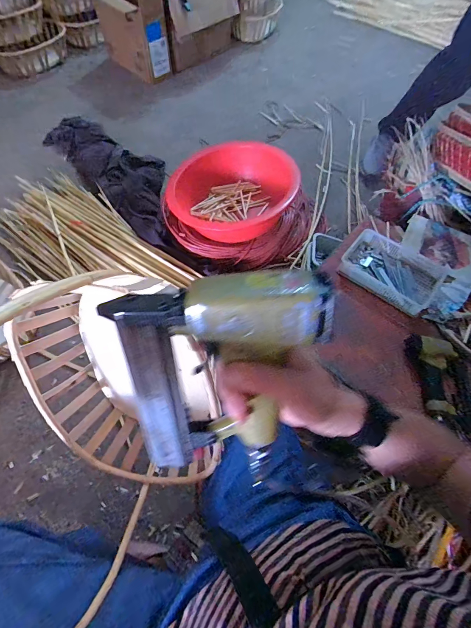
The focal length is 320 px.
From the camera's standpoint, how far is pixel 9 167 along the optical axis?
135.7cm

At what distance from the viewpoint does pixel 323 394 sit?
263mm

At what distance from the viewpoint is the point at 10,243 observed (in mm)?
1152

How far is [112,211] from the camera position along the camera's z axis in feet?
4.029

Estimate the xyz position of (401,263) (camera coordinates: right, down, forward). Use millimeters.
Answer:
(464, -141, 891)

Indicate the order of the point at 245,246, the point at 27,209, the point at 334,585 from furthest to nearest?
the point at 27,209 > the point at 245,246 > the point at 334,585

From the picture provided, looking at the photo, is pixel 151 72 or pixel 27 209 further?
pixel 151 72

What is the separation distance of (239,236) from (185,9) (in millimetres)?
1311

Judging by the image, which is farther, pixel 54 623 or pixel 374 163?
pixel 374 163

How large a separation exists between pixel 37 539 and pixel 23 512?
0.400 m

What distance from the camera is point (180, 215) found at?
109.7cm

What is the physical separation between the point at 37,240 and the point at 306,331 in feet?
4.044

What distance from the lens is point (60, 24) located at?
1799mm

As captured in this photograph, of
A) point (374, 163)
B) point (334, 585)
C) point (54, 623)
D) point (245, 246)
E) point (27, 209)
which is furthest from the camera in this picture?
point (374, 163)

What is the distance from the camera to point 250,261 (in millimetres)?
1107

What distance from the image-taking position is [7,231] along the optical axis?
1.176 meters

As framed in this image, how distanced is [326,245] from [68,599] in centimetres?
105.7

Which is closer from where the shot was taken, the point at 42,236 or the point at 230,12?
the point at 42,236

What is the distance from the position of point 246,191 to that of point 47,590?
117.2 cm

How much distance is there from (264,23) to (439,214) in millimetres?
1925

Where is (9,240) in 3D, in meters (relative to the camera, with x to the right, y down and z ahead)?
(-0.821, -0.265, 1.156)

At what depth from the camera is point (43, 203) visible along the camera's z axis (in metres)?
1.225

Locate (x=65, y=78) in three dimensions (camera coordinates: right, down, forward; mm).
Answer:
(-894, -1241, 1681)
